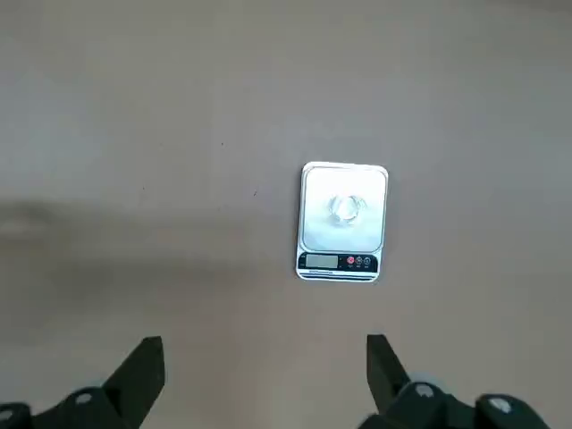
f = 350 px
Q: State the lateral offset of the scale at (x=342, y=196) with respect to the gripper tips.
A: With respect to the gripper tips, the lateral displacement of the scale at (x=342, y=196) is 99 millimeters to the right.
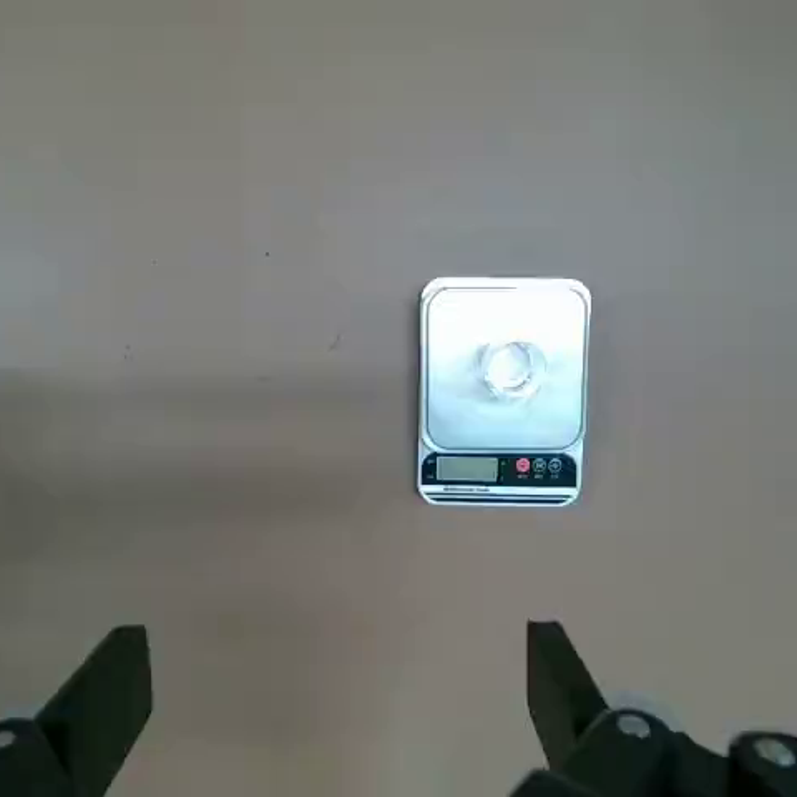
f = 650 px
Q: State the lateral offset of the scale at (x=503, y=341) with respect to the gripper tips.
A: With respect to the gripper tips, the lateral displacement of the scale at (x=503, y=341) is 113 millimeters to the right.
